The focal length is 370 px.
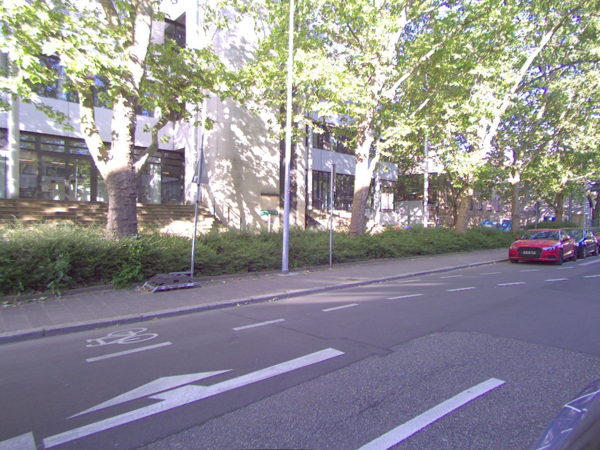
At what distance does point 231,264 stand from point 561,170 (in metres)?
32.6

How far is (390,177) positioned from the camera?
122 feet

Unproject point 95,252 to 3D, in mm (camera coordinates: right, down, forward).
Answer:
(-4165, 545, 7347)

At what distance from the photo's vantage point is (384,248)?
14.3 meters

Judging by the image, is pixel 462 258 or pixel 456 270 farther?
pixel 462 258

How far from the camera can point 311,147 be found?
96.8 feet

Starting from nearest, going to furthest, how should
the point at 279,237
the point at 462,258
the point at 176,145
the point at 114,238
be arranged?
the point at 114,238 < the point at 279,237 < the point at 462,258 < the point at 176,145

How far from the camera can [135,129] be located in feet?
27.9

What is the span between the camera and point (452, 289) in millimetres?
8897

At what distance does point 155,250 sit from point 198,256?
3.92 ft

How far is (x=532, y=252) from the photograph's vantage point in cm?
1541

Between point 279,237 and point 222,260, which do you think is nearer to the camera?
point 222,260

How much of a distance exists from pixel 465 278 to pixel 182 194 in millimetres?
16881

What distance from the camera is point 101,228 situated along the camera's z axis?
29.1 feet

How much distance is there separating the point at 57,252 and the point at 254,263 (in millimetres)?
4750

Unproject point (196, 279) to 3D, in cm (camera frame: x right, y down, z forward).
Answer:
(-248, 126, 882)

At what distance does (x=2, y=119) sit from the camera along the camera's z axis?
52.5ft

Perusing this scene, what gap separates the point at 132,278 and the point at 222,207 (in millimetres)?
11224

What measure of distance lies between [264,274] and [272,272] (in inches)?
16.4

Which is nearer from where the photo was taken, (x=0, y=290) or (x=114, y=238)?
(x=0, y=290)

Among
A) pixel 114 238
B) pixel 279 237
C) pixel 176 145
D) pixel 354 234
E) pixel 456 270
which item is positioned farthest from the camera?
pixel 176 145

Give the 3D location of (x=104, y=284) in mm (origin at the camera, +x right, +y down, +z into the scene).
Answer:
(-3971, 1159, 7322)

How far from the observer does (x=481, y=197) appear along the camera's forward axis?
51342 millimetres
